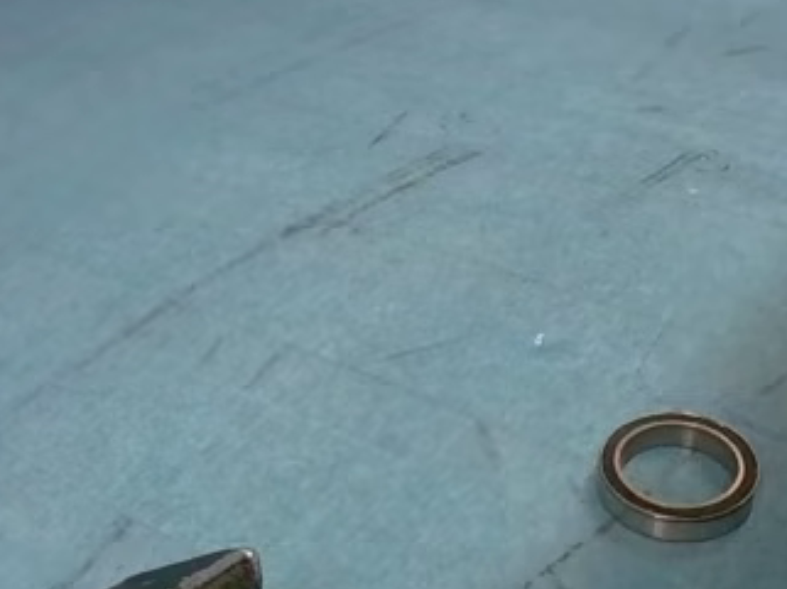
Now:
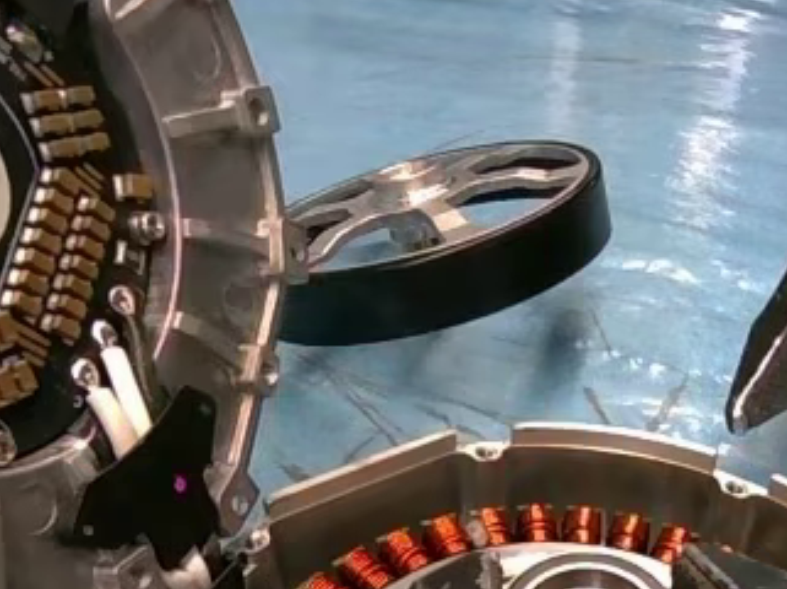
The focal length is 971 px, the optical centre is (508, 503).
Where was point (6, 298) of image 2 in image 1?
out of view
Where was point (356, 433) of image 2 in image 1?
out of view
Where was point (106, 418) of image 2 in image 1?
out of view
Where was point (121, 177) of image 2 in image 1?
out of view
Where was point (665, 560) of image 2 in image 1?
out of view
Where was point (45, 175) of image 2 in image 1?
out of view
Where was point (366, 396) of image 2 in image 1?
out of view
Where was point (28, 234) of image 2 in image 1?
out of view
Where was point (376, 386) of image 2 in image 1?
out of view
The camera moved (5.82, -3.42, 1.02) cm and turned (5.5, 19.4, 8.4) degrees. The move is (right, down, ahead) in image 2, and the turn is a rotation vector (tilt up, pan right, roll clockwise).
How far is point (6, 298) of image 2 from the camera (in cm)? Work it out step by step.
In image 1: out of view, so can't triangulate
Estimated depth ≈ 9.4 cm
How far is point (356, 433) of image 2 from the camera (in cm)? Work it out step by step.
In image 1: out of view, so can't triangulate
Estimated depth ≈ 18.9 cm
